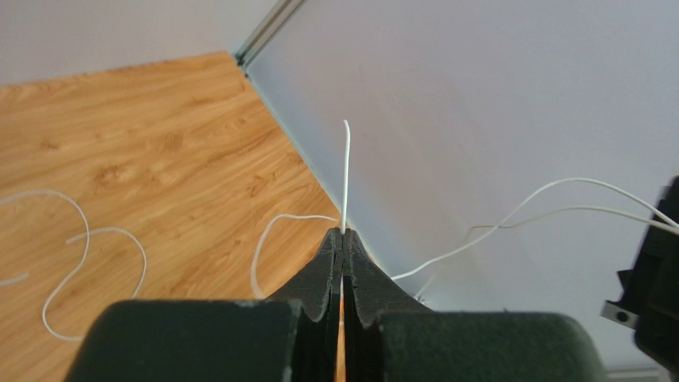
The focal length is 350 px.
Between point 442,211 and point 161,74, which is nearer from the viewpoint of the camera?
point 161,74

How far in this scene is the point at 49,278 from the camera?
38.2 cm

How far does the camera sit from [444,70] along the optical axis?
623mm

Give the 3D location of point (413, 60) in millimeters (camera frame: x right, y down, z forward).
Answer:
(129, -249, 639)

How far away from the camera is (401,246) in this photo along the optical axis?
0.846 metres

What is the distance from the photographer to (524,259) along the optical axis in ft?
2.349

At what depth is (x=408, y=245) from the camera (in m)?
0.834

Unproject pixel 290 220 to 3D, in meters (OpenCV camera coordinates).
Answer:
(-0.105, 0.052, 0.677)

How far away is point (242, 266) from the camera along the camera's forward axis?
1.839 ft

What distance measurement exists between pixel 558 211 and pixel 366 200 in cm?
39.8

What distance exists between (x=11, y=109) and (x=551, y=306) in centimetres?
97.4

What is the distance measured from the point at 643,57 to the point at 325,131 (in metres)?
0.566

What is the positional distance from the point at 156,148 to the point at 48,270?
0.721 ft

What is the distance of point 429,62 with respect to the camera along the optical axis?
628 millimetres

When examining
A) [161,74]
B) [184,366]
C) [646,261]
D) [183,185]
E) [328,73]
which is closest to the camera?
[184,366]

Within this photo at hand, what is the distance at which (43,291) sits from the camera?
0.374 meters

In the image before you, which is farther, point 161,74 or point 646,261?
point 161,74
